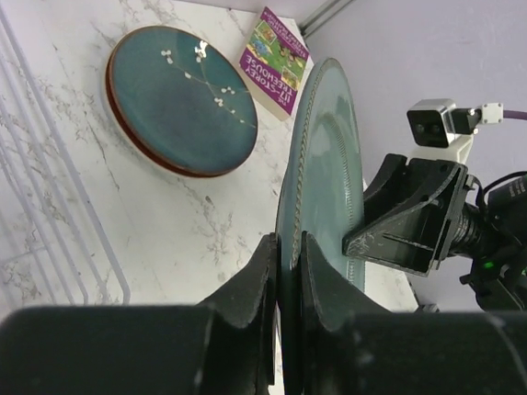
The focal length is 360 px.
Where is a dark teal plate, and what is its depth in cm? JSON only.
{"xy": [179, 98], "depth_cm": 48.9}
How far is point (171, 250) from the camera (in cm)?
44.0
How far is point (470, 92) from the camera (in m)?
0.695
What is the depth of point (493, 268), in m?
0.362
